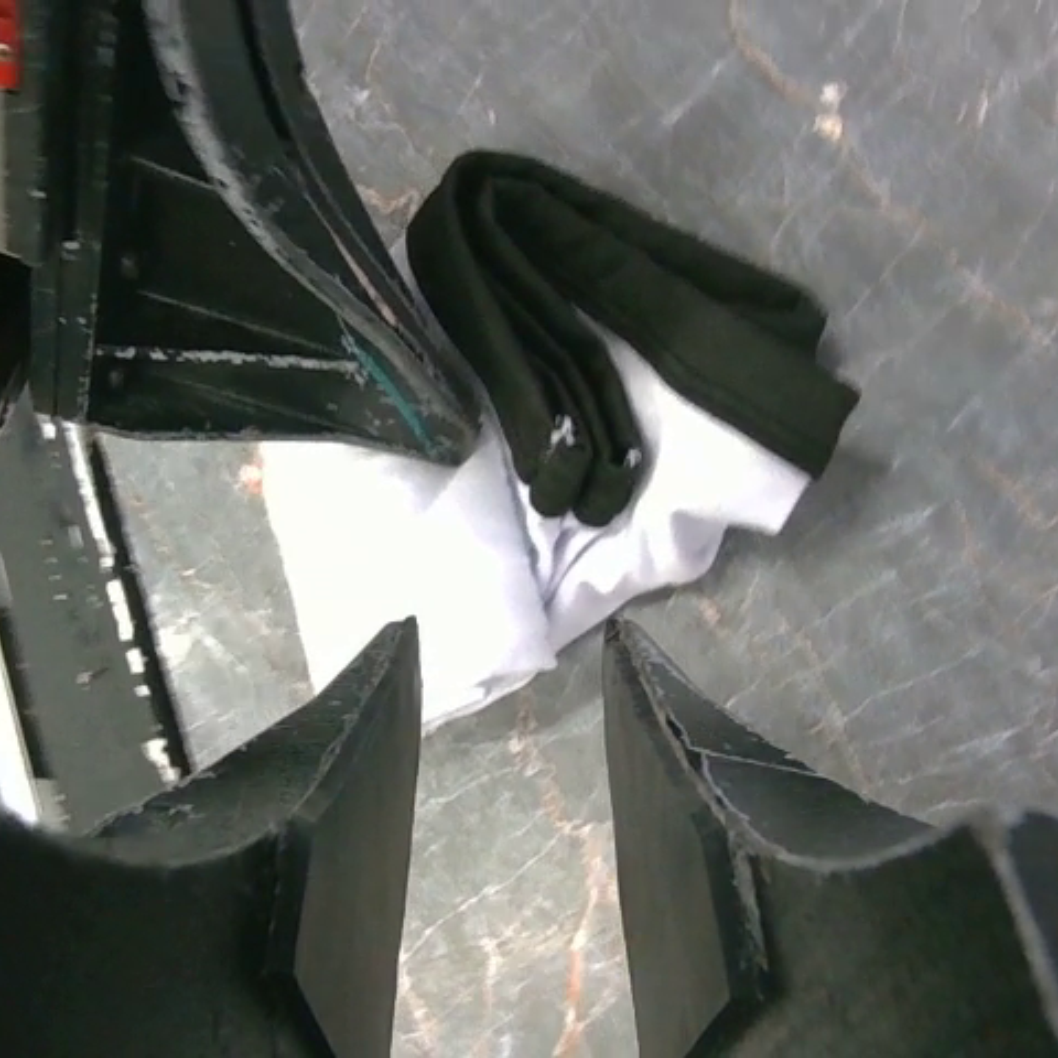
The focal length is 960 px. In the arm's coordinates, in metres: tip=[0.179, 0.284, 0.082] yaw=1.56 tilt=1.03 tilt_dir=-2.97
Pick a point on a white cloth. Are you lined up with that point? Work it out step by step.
White cloth: pixel (413, 538)
Where the gripper would land if it went straight down: (603, 642)
Error right in the image ≈ -0.038 m
Error up in the image ≈ 0.023 m
Image right, in the arm's axes = (cos(yaw), sin(yaw)) = (cos(1.56), sin(1.56)) = (0.011, 1.000)
Image up, in the arm's axes = (-sin(yaw), cos(yaw)) = (-1.000, 0.011)
Move = error right × image right + error up × image up = -0.038 × (0.011, 1.000) + 0.023 × (-1.000, 0.011) = (-0.023, -0.038) m
New position = tip + move = (0.179, 0.284) + (-0.023, -0.038) = (0.156, 0.246) m
Length of the move = √((-0.023)² + (-0.038)²) = 0.044 m
Lined up (within 0.02 m)? 0.044 ≥ 0.02, so no
